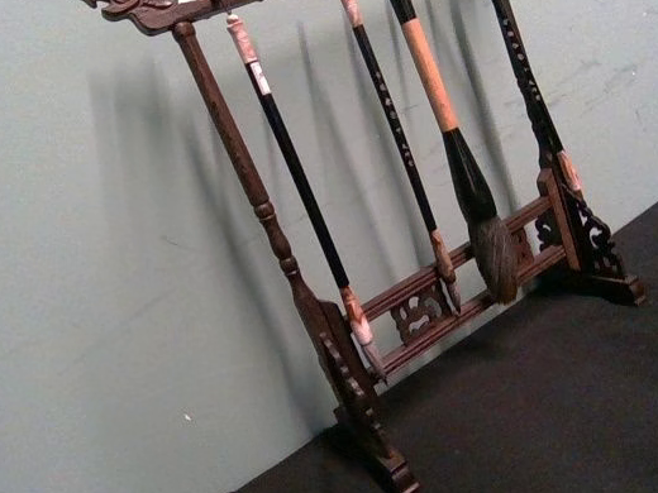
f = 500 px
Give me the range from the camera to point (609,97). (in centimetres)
Approximately 45.7cm.

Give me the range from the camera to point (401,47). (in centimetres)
Approximately 38.3cm.

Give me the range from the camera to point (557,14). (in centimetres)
Approximately 41.8cm.

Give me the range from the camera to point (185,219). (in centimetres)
Approximately 36.9cm.

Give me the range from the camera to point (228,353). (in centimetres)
Approximately 40.2cm.

